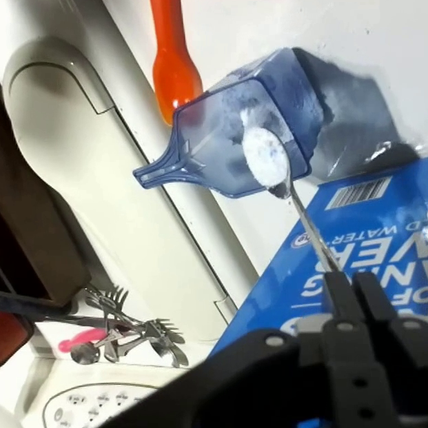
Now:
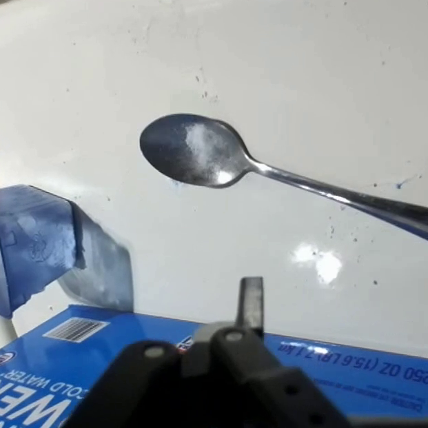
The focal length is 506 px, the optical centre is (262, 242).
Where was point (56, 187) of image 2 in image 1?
[291, 46]
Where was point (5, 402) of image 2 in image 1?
[367, 255]
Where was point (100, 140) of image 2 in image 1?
out of view
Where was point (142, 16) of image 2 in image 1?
out of view
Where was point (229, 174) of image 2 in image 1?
out of view
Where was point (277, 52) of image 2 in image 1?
out of view
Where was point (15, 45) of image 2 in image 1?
out of view
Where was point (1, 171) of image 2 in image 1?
[212, 61]
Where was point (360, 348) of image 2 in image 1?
out of view
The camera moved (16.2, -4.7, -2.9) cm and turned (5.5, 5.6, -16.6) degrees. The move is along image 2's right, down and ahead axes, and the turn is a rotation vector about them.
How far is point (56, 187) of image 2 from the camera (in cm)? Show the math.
Match in image 1: (291, 46)
Lens distortion: small
Without the rotation = (291, 46) rotated by (-5.5, -5.6, 16.6) degrees = (288, 109)
Shift in x = 288 - 56 = 232 px
Pixels from centre = 288 - 262 = 26 px
Depth = (focal length × move right - pixels from centre × move ahead) / shift = (506 × 16.2 - 26 × (-2.9)) / 232 = (8197.2 - (-75.4)) / 232 = 8272.6 / 232 = 35.7 cm
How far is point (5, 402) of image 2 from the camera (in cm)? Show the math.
Match in image 1: (367, 255)
Lens distortion: small
Without the rotation = (367, 255) rotated by (-5.5, -5.6, 16.6) degrees = (303, 325)
Shift in x = 303 - 5 = 298 px
Pixels from centre = 303 - 262 = 41 px
Depth = (focal length × move right - pixels from centre × move ahead) / shift = (506 × 16.2 - 41 × (-2.9)) / 298 = (8197.2 - (-118.9)) / 298 = 8316.1 / 298 = 27.9 cm
